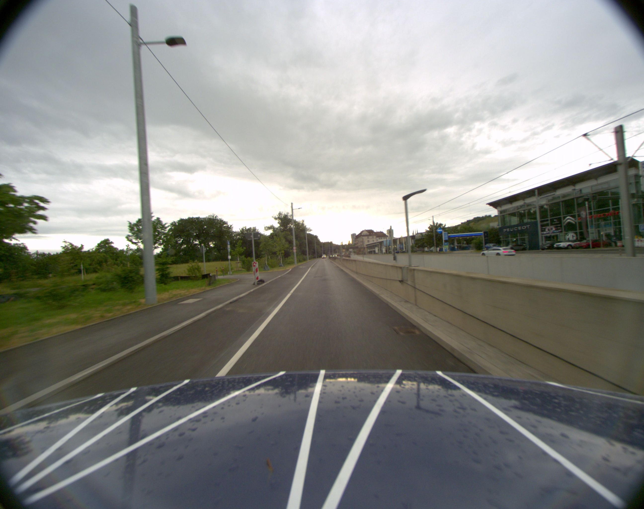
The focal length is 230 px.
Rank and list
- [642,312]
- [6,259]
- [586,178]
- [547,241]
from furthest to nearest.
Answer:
[547,241] > [586,178] > [6,259] > [642,312]

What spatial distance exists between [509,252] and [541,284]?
23369 millimetres

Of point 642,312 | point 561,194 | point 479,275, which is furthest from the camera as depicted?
point 561,194

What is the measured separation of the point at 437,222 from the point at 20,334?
84.5 metres

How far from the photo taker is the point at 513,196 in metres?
48.7

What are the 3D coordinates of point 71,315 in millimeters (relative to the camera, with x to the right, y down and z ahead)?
(-8180, 1900, 7357)

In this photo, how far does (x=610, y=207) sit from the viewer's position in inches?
1347

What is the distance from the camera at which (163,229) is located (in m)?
15.9

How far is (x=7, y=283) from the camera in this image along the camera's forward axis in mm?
7199

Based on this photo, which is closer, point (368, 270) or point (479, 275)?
point (368, 270)

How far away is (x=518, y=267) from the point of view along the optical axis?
44.6 ft

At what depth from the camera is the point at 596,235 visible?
36023 mm

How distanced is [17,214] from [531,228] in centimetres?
6682

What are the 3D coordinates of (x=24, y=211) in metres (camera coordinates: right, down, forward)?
(-11.11, -1.70, 8.43)

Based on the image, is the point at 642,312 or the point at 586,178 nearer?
the point at 642,312

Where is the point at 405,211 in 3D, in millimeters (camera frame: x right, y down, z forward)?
(2332, -1280, 6401)

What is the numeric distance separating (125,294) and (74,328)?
5487 millimetres

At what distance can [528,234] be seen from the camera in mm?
47240

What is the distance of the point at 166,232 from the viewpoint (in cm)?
1606

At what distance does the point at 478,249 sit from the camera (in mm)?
58397

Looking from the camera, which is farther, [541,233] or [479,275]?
[541,233]

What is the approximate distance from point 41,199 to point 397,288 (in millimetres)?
14554

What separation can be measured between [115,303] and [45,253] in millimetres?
77216
